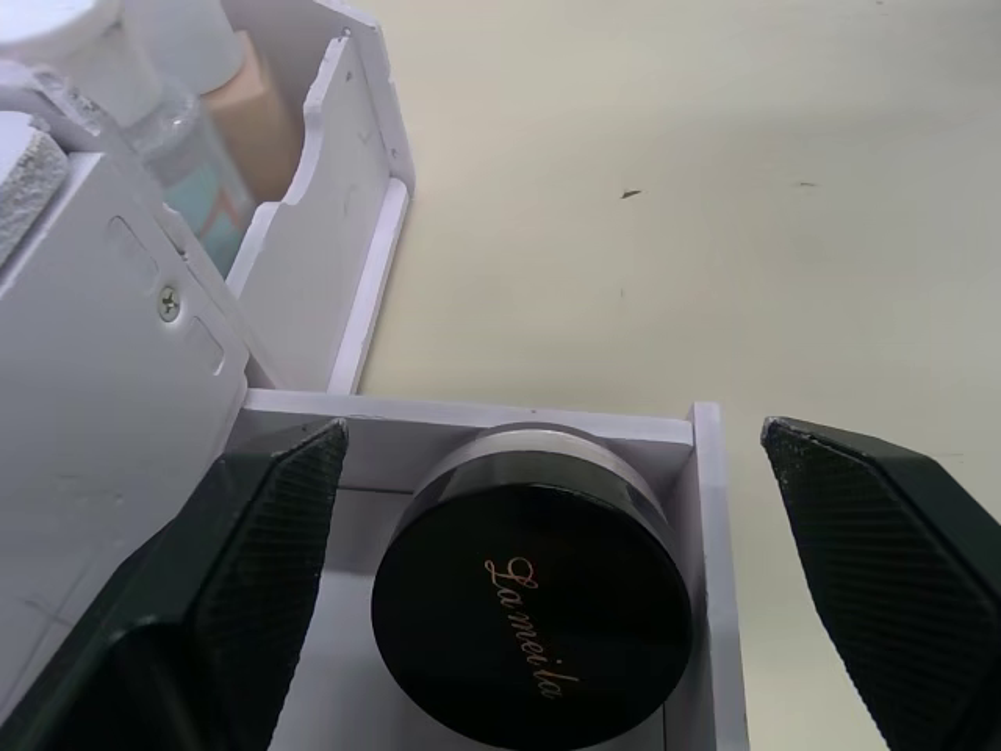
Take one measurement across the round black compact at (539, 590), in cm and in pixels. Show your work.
Physical size ~ 4.7 cm
Endpoints: (376, 638), (668, 553)
Size in pixels = sqrt((668 - 376)**2 + (638 - 553)**2) = 304 px
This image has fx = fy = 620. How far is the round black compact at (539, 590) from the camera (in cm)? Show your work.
Depth = focal length * physical size / size in pixels = 620 * 4.7 / 304 = 9.6 cm
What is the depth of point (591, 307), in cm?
19.9
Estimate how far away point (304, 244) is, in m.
0.155
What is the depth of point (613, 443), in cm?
11.4
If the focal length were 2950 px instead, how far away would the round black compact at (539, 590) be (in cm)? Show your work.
Depth = focal length * physical size / size in pixels = 2950 * 4.7 / 304 = 45.6 cm
